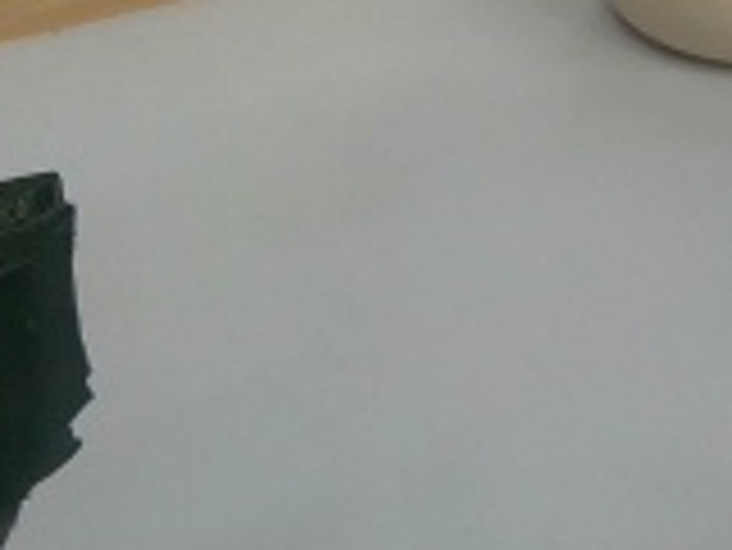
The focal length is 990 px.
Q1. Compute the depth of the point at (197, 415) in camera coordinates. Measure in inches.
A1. approx. 9.6 inches

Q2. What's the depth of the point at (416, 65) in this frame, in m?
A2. approx. 0.358 metres

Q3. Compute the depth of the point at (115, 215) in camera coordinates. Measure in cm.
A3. approx. 30.2 centimetres

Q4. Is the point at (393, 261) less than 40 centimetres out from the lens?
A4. yep

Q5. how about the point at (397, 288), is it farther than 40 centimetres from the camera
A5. nope

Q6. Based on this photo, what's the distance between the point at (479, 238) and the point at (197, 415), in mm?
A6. approx. 95 millimetres

